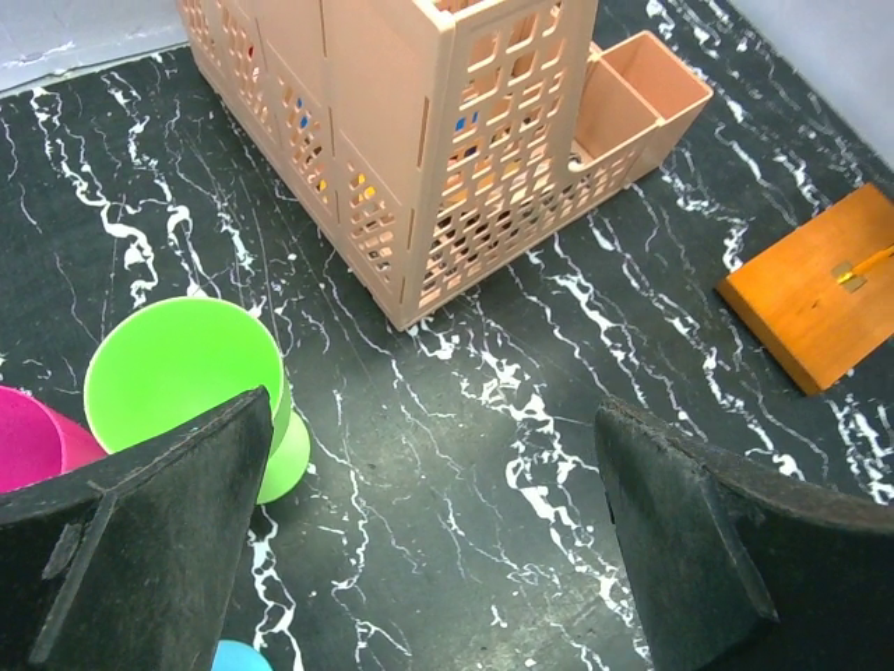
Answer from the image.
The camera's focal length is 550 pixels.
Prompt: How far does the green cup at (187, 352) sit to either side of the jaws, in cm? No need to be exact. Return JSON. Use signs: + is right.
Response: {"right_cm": -12}

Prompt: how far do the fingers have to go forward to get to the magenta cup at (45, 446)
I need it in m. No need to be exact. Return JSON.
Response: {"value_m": 0.05}

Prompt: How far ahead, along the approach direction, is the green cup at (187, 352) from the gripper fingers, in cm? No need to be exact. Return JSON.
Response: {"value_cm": 8}

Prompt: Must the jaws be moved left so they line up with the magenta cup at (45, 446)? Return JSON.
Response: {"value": true}

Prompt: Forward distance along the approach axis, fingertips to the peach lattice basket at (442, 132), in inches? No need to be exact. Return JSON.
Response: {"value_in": 6}

